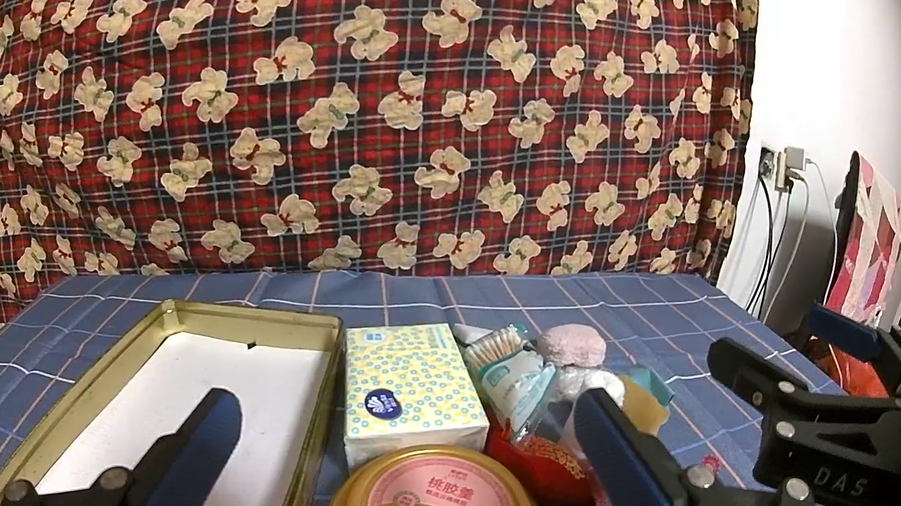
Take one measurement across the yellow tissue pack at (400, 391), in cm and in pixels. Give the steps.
Physical span ~ 8.9 cm
Edges: (345, 400), (471, 380)
Span in pixels = sqrt((471 - 345)**2 + (400 - 380)**2) = 128 px
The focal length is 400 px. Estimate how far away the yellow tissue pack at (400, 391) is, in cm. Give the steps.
Depth = focal length * physical span / span in pixels = 400 * 8.9 / 128 = 27.8 cm
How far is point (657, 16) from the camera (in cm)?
46.5
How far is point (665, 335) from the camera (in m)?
0.451
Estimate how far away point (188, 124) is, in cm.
43.2
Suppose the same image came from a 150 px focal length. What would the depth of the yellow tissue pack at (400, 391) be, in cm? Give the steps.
Depth = focal length * physical span / span in pixels = 150 * 8.9 / 128 = 10.4 cm
